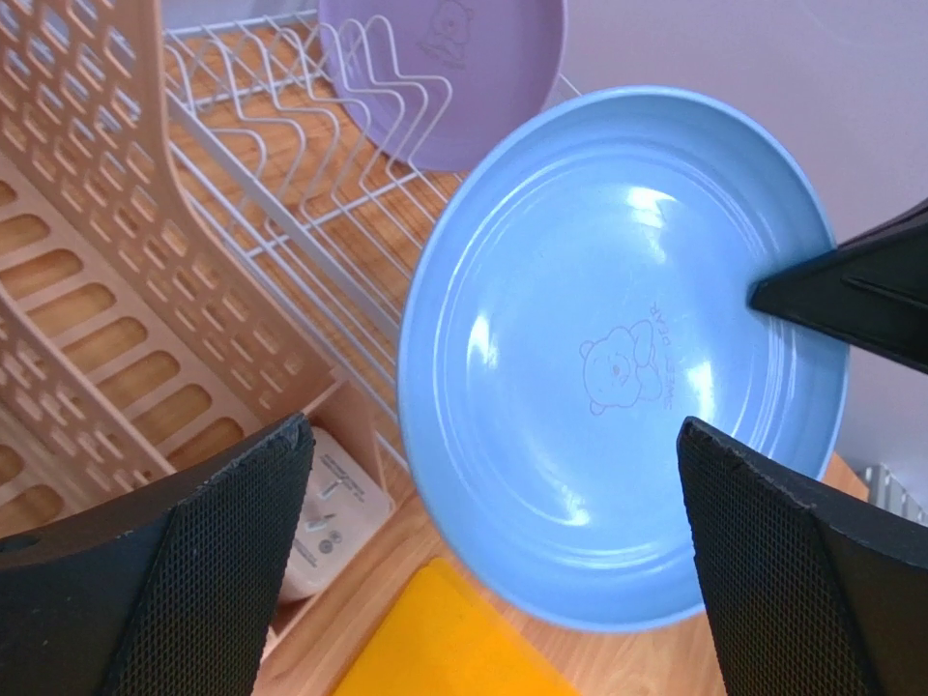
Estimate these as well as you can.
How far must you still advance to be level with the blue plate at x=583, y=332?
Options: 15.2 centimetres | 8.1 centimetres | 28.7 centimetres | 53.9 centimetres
8.1 centimetres
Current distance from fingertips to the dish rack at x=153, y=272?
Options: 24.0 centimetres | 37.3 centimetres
24.0 centimetres
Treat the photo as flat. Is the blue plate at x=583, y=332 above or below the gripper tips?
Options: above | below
above
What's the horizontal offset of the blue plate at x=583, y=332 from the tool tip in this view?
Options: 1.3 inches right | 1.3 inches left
1.3 inches right
